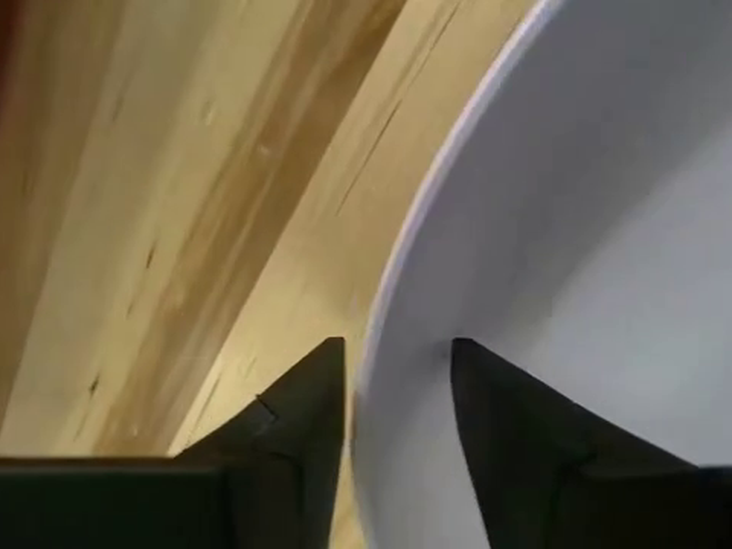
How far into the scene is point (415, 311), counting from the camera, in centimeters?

Roughly 11.3 centimeters from the viewpoint.

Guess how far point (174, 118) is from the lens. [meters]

Approximately 0.101 meters.

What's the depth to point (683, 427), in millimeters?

Close to 146 millimeters.

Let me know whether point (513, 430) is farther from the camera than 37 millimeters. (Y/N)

Y.

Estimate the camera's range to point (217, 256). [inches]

Estimated at 4.5 inches.

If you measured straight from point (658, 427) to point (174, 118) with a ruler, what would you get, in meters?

Around 0.154 meters, point to point.

